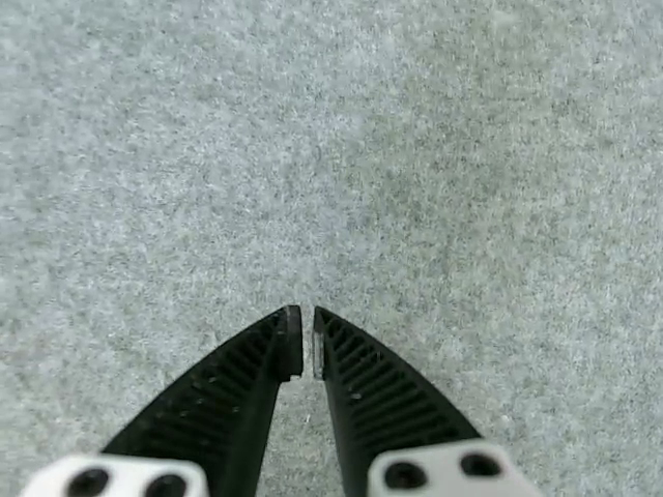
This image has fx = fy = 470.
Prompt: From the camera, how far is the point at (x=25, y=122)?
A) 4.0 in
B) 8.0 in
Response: B) 8.0 in

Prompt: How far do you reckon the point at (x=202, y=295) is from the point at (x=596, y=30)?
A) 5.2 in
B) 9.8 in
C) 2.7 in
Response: B) 9.8 in

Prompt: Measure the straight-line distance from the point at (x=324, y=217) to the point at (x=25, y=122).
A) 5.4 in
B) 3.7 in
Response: A) 5.4 in

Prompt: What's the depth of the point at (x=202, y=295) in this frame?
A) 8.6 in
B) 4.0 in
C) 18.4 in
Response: A) 8.6 in

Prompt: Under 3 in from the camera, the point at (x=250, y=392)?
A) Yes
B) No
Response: B) No

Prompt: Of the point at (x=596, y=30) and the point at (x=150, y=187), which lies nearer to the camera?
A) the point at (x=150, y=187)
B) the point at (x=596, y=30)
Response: A) the point at (x=150, y=187)

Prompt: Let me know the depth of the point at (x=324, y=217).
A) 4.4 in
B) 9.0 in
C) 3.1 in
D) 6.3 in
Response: B) 9.0 in

